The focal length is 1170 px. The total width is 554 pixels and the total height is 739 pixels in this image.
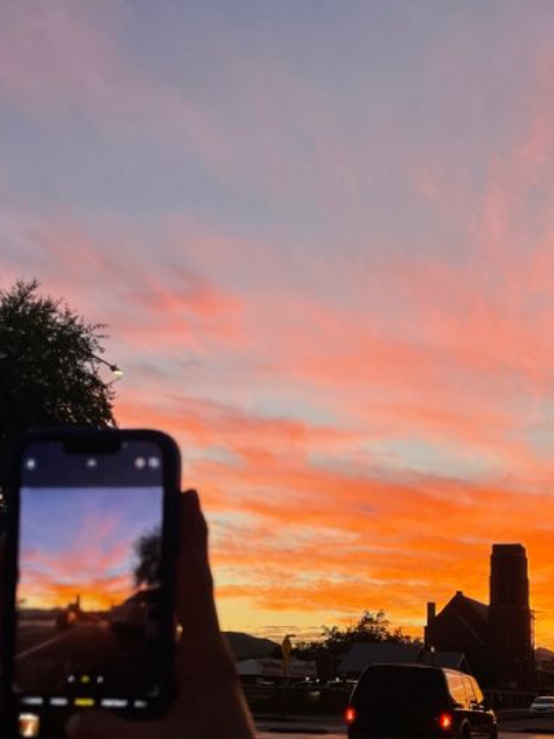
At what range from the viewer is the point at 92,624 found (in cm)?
125

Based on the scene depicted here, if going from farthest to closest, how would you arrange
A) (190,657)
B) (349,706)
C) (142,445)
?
(349,706), (142,445), (190,657)

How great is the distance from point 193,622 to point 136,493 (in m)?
0.23

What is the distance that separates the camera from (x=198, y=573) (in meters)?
1.17

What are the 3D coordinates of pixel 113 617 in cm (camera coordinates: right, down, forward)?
(-17, 26, 124)

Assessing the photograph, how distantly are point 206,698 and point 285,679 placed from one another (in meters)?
51.0

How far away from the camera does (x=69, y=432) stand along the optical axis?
1331 mm

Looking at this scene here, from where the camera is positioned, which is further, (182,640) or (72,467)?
(72,467)

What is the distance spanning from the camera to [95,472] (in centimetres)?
133

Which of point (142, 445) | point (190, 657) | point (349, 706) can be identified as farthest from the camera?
point (349, 706)

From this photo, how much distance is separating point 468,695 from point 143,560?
23.1 metres

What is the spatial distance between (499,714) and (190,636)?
238ft

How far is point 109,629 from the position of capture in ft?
4.02

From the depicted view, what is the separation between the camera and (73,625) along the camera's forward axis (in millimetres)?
1242

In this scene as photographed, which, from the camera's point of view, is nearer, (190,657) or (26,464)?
(190,657)

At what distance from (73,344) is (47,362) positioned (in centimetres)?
102

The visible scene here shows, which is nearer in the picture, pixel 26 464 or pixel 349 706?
pixel 26 464

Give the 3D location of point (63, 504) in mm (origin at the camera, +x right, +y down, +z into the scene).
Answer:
(-237, 151, 1322)

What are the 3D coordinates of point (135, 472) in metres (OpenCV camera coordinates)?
(-0.16, 0.12, 1.32)

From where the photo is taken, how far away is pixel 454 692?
2201 centimetres

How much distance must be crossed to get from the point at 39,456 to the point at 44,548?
0.12 m

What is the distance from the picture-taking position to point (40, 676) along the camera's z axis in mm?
1168

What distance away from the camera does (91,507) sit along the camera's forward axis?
1.32 meters
